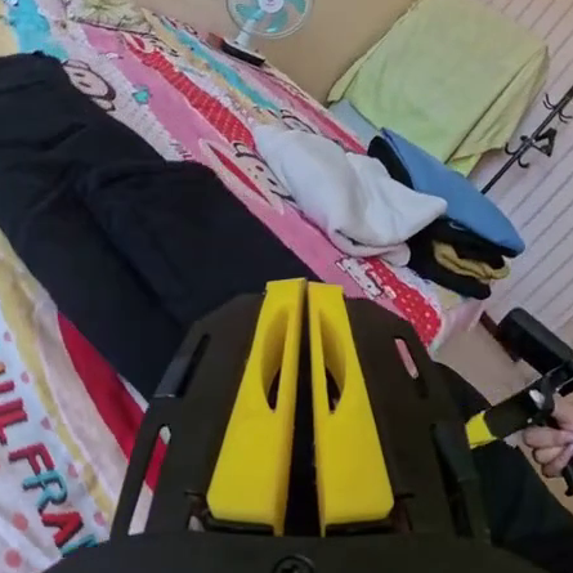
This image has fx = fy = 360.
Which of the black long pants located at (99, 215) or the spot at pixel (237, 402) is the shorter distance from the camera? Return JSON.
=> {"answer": "spot at pixel (237, 402)"}
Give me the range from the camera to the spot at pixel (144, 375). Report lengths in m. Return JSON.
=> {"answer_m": 0.182}
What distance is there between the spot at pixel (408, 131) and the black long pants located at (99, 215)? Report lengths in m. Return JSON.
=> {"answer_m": 1.951}
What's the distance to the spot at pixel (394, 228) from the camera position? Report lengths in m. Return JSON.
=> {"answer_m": 0.492}
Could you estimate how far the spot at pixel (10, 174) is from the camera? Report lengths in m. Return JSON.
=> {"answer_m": 0.202}
